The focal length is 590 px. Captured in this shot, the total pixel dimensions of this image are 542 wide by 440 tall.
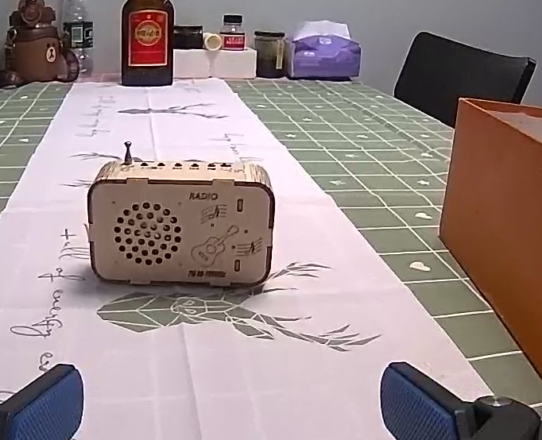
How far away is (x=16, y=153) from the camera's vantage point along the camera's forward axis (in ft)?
2.10

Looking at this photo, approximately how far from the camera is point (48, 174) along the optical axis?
57.9 cm

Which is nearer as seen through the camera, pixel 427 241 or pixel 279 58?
pixel 427 241

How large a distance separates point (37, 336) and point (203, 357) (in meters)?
0.10

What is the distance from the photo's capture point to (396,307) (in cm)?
37.7

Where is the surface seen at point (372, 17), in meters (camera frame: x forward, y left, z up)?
(1.304, -0.237, 0.466)

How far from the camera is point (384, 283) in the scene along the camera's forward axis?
40.8 cm

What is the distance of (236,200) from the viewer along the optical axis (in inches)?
14.30

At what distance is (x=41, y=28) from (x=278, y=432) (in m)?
1.05

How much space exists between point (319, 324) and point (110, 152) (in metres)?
0.40

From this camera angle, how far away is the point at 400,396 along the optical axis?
0.445 feet

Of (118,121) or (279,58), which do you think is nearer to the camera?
(118,121)

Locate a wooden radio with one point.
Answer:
(180, 222)

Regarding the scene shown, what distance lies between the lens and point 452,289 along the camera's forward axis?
406mm

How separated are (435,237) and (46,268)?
314 millimetres

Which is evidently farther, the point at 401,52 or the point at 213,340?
the point at 401,52

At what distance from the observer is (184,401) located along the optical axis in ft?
0.91

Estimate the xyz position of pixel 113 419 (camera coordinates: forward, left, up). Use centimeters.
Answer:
(26.0, 7.3, -9.4)
